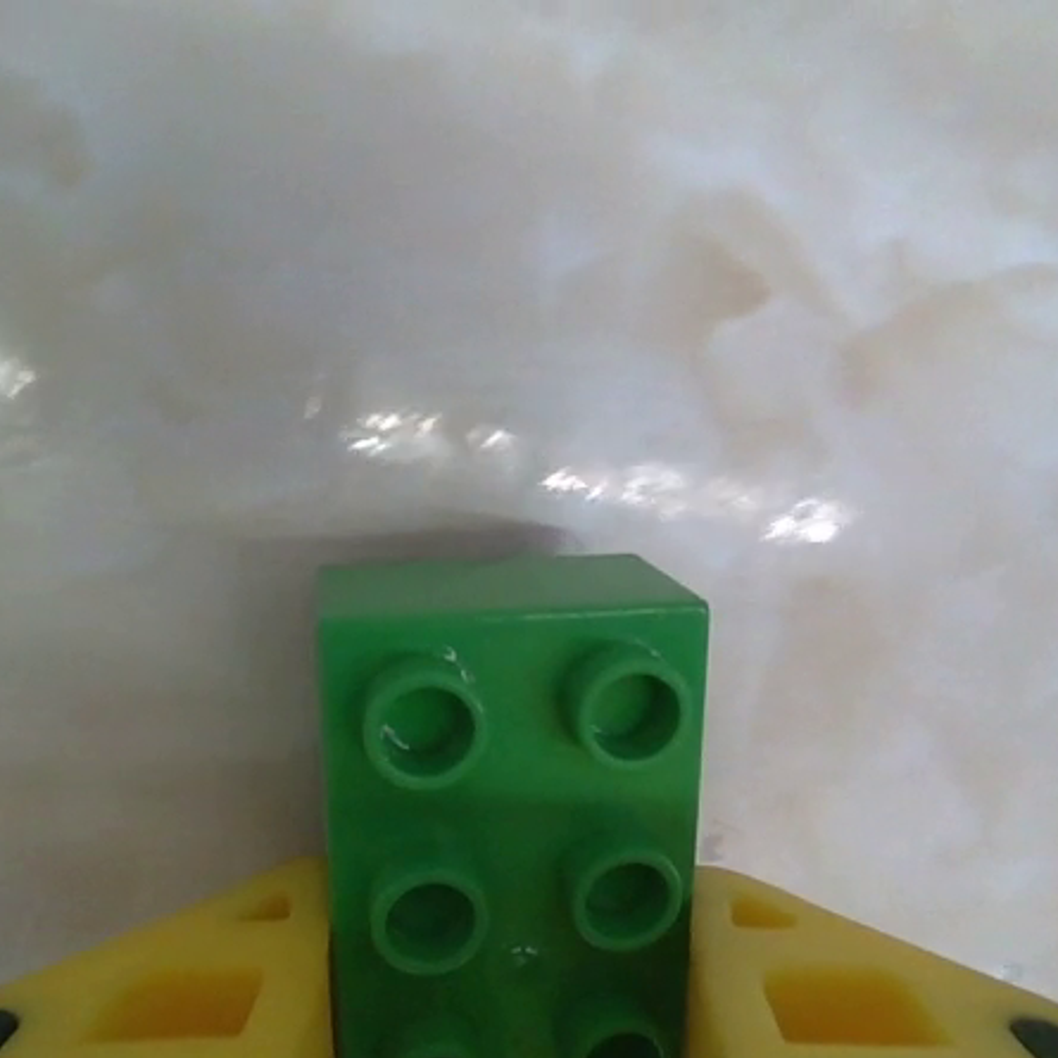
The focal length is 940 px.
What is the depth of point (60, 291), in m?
0.08
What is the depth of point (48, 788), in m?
0.09
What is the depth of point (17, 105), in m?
0.08
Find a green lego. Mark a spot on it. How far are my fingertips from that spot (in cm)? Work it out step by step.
Where the fingertips would meet: at (510, 919), depth ≈ 9.4 cm
Green lego: at (514, 700), depth ≈ 7.4 cm
Ahead = object depth − fingertip depth = 7.4 − 9.4 = -2.0 cm
Right of the fingertips ≈ 0.0 cm
Down from the fingertips ≈ -2.5 cm
Distance = √(ahead² + right² + down²) = √((-2.0)² + 0.0² + (-2.5)²) = 3.2 cm
